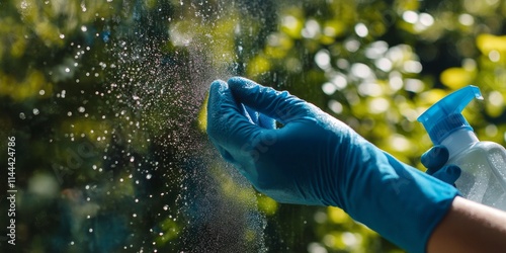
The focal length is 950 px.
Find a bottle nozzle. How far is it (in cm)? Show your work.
Location: (448, 113)
Edge pixels: (428, 133), (477, 87)
Size in pixels = √((477 − 428)² + (133 − 87)²) = 67 px
Actual size ≈ 8.5 cm
Distance from the camera = focal length × actual size ÷ size in pixels = 950 × 8.5 ÷ 67 = 120.5 cm
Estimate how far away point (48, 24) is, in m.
1.165
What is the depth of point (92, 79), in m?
1.187
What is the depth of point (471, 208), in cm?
100.7
